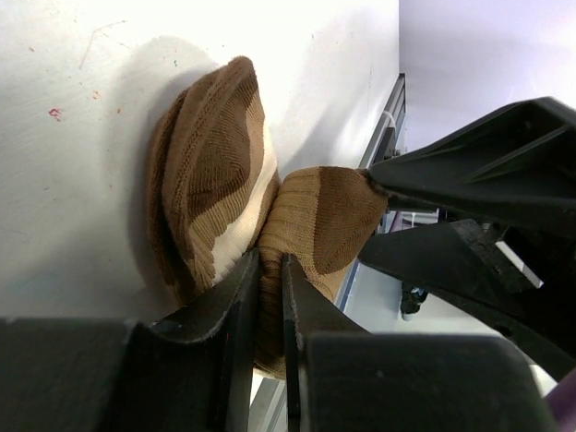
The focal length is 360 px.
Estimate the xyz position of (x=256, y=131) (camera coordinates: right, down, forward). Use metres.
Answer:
(-0.012, -0.031, 0.134)

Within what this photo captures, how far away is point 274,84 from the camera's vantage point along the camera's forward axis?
17.5 centimetres

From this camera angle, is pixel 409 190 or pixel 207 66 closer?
pixel 207 66

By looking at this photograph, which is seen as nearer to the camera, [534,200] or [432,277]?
[534,200]

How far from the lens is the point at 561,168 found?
14.8 centimetres

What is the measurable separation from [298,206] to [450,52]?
1.851 ft

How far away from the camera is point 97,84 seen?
8.7 centimetres

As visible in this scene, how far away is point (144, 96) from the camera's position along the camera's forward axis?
0.101 meters

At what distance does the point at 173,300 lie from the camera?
119 mm

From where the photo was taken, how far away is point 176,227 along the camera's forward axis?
10.2cm

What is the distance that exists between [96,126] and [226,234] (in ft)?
0.194

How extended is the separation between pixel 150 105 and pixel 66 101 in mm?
26

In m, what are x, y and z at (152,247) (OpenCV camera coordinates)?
(-0.040, 0.009, 0.106)

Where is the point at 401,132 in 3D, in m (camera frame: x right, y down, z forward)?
(0.194, -0.144, 0.622)

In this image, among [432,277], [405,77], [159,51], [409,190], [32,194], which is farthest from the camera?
[405,77]

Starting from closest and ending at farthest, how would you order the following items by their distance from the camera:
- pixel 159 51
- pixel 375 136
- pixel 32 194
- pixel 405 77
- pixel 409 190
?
1. pixel 32 194
2. pixel 159 51
3. pixel 409 190
4. pixel 375 136
5. pixel 405 77

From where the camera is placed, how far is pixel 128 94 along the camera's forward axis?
0.096 m

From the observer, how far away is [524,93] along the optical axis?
1.898 feet

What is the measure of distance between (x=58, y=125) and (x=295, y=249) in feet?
0.303

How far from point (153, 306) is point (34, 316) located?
0.121 feet

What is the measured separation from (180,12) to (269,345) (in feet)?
0.380

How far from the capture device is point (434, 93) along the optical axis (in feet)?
2.071

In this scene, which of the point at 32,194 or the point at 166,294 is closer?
the point at 32,194
